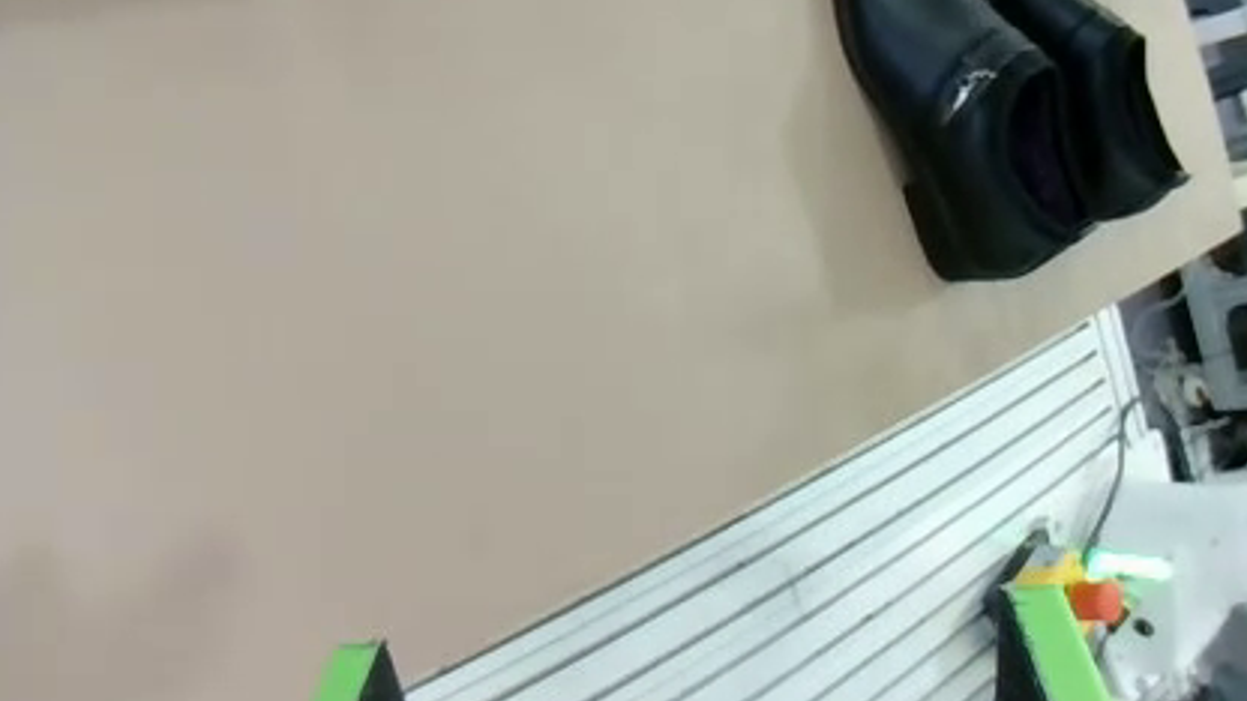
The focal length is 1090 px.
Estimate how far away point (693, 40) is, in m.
0.578
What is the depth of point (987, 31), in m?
0.628
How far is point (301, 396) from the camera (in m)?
0.423
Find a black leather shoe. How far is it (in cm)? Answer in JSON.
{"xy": [969, 103], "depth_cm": 61.4}
